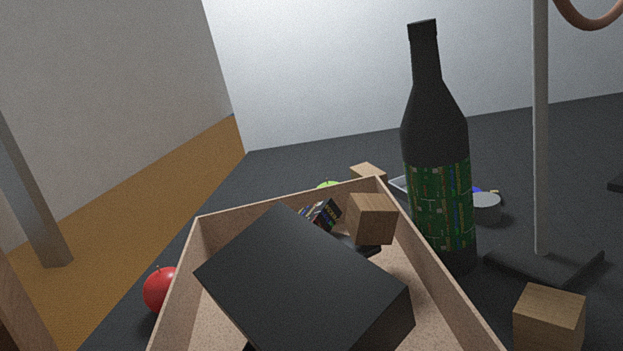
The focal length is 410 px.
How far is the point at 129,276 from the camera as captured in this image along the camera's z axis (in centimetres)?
199.1

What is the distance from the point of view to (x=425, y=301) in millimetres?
469

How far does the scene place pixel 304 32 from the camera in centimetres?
106.2

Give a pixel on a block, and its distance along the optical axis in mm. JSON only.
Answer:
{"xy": [370, 219], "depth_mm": 486}

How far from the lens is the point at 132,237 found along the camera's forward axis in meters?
2.41

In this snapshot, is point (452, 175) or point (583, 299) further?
point (452, 175)

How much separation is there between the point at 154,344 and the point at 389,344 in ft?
0.74

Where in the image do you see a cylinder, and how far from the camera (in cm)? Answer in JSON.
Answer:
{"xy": [487, 208], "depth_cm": 58.2}

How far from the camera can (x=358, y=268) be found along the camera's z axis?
1.201 ft

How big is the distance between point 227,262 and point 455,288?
223 millimetres

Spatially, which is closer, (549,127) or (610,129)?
(610,129)

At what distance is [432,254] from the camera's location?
0.43 m

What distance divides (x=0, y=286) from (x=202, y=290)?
1012mm

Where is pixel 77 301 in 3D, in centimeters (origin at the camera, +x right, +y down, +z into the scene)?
(-108.4, 58.1, 188.5)

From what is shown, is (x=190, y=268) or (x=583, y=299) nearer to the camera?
(x=583, y=299)

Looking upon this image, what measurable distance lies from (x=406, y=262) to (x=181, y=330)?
0.966 ft

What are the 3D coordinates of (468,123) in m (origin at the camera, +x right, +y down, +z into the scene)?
(0.398, -0.131, 1.027)

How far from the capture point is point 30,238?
2.20m

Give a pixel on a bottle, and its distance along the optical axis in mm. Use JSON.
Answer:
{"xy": [437, 157], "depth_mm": 443}

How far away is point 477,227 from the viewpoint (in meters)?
0.59
